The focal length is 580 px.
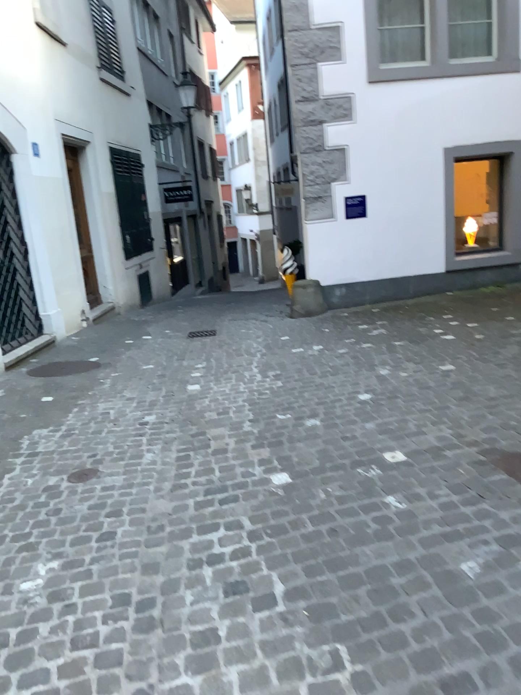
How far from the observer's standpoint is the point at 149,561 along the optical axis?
7.60 ft

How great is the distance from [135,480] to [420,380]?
2.12 meters

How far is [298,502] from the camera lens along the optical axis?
2.62 metres

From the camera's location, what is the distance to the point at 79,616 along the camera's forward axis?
202 cm

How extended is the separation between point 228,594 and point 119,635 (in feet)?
1.26

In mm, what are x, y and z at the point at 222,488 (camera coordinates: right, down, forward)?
(-182, 737, 2869)

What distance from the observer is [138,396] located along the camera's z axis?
15.0 ft

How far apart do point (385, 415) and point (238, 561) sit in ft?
5.20

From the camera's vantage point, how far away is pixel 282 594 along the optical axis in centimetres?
200

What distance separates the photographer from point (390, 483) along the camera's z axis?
8.73ft

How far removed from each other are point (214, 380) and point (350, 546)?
2749 mm

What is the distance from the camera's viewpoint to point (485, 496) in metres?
2.43

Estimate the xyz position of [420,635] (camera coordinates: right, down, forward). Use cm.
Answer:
(48, 88, 173)

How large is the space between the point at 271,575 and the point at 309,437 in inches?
51.1

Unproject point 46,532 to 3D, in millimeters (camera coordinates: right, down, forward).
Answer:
(-961, 866, 2611)

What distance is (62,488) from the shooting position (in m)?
3.03

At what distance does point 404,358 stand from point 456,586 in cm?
293

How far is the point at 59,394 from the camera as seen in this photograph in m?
4.79
